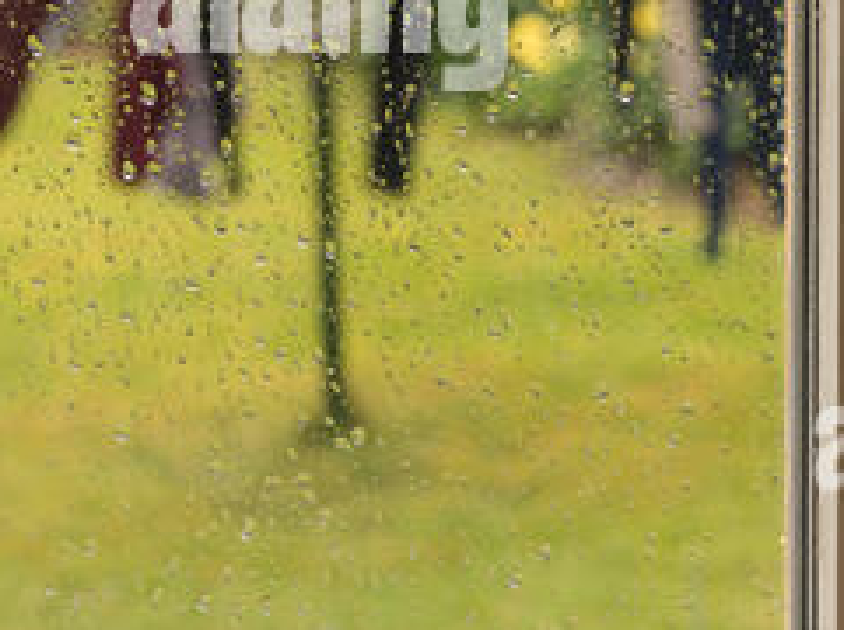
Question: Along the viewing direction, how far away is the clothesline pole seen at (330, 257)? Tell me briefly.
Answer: Its depth is about 3.15 meters.

